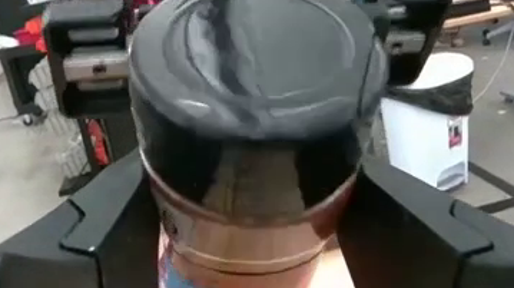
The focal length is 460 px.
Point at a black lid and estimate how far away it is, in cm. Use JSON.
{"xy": [258, 59], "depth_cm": 7.9}
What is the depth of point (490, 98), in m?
3.203
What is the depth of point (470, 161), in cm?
247.3
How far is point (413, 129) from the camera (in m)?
2.129
